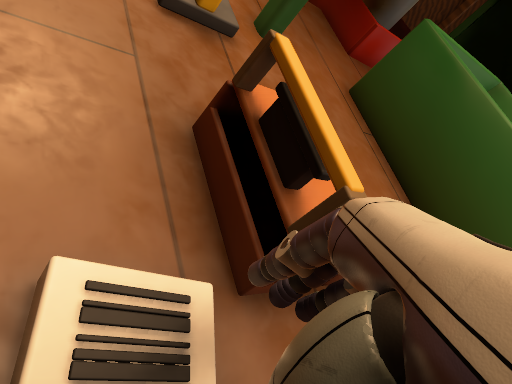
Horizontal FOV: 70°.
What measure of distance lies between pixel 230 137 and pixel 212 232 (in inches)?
4.79

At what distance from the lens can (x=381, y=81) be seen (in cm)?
66.8

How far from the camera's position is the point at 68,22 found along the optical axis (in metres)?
0.352

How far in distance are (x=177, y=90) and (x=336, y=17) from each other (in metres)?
0.661

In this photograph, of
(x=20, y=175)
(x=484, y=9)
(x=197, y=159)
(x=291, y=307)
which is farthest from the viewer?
(x=484, y=9)

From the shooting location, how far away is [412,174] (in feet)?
1.996

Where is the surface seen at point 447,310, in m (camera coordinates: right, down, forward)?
(0.033, 0.020, 0.063)

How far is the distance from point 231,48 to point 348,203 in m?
0.456

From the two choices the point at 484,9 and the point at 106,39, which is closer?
the point at 106,39

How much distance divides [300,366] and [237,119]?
31.8 cm

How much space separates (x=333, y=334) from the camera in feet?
0.259

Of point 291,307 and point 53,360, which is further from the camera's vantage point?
point 291,307

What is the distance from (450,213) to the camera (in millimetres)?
558

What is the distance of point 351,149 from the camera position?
587mm

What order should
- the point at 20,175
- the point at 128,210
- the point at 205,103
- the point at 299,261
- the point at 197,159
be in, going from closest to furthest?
the point at 299,261 → the point at 20,175 → the point at 128,210 → the point at 197,159 → the point at 205,103

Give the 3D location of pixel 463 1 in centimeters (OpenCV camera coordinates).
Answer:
(121.2, -111.3, 214.8)

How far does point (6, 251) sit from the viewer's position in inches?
8.46

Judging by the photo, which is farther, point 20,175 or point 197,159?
point 197,159

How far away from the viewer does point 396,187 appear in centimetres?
61.3

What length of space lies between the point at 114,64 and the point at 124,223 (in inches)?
6.96

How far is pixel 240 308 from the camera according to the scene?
29.2cm

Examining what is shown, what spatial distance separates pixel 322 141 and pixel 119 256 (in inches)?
6.26

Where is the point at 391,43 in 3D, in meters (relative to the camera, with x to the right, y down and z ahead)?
(0.323, -0.354, 0.878)
